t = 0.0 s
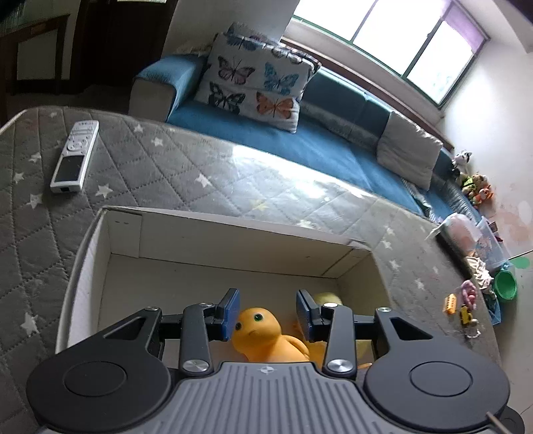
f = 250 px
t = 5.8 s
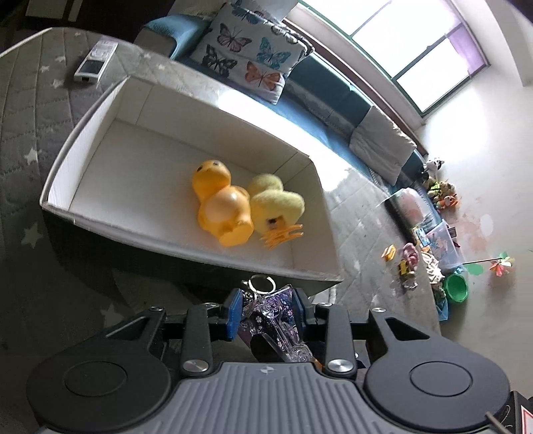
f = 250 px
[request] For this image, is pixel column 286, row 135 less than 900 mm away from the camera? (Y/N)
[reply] Y
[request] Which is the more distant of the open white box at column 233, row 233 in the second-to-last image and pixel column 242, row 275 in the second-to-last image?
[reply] pixel column 242, row 275 in the second-to-last image
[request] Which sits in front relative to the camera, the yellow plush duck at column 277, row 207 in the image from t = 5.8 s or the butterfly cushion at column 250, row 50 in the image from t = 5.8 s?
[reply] the yellow plush duck
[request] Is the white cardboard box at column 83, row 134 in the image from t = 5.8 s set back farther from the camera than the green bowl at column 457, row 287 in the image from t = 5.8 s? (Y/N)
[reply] N
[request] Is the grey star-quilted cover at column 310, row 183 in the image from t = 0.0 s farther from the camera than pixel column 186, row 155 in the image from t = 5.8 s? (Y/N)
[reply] Y
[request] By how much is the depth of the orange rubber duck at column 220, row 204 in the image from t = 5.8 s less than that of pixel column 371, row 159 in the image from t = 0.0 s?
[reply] 1388 mm
